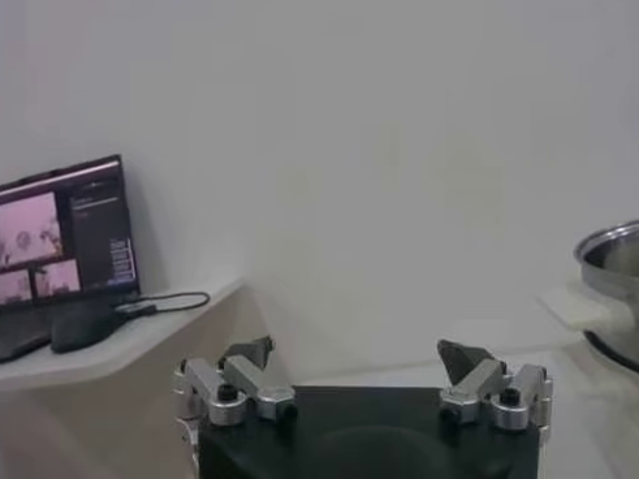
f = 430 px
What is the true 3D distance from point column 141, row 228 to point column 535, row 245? About 27.8 in, straight-line.
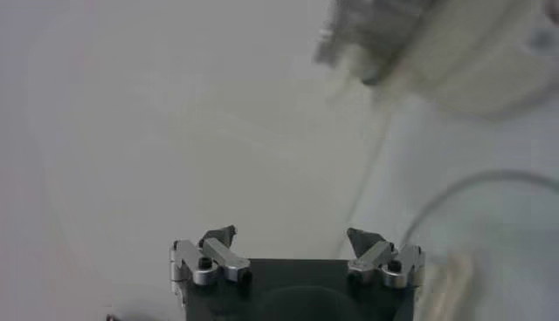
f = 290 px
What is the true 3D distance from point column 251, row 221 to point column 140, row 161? About 11.9 in, straight-line.
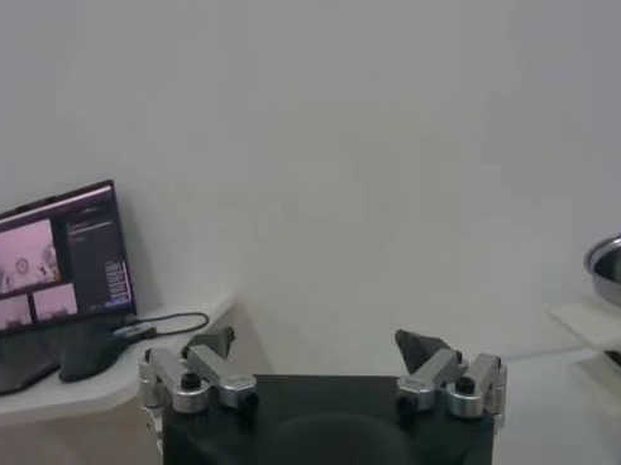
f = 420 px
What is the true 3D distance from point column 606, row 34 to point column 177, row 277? About 31.7 in, straight-line.
